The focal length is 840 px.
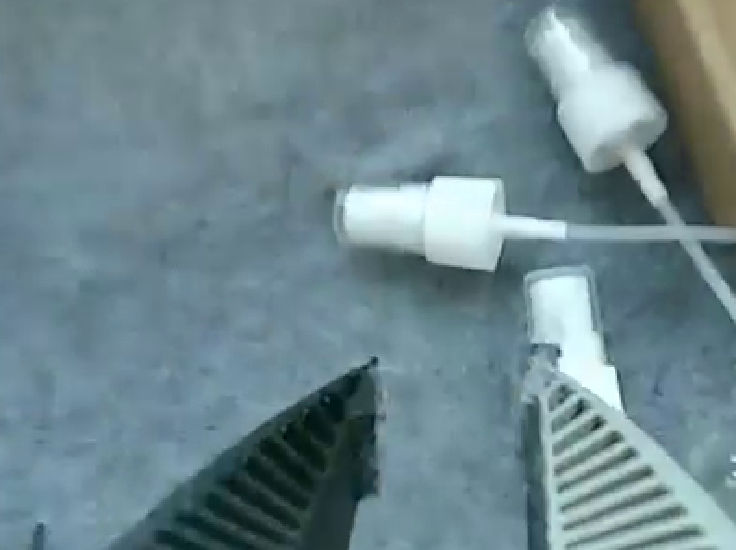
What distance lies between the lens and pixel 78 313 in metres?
0.239

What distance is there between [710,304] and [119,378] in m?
0.157

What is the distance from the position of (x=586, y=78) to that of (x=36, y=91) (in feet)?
0.530

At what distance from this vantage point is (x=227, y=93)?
0.798ft

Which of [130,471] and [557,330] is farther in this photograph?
[130,471]

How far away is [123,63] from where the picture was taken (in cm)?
25.2

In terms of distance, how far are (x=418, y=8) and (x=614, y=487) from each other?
6.76 inches

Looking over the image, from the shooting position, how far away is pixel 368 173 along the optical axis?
0.756ft

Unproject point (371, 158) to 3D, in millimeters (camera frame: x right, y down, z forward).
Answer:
(1, -32, 231)

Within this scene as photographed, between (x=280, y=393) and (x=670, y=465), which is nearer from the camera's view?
(x=670, y=465)

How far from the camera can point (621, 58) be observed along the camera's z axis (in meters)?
0.223

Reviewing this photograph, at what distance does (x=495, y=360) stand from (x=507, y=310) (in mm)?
13

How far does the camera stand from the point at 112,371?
0.234 meters

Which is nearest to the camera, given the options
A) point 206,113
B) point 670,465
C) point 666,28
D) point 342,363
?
point 670,465

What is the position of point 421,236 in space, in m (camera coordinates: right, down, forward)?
(0.013, -0.010, 0.207)

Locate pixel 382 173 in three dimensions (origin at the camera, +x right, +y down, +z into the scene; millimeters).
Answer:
(4, -28, 230)

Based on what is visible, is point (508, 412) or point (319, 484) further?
point (508, 412)

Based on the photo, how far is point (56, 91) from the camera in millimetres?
254

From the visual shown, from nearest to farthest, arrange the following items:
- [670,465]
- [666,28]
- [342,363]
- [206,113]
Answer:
[670,465]
[666,28]
[342,363]
[206,113]

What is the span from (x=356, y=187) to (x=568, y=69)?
6.2cm

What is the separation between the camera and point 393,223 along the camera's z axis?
21.0 cm

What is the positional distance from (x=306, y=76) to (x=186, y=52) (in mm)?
38

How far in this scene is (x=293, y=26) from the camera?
243 millimetres
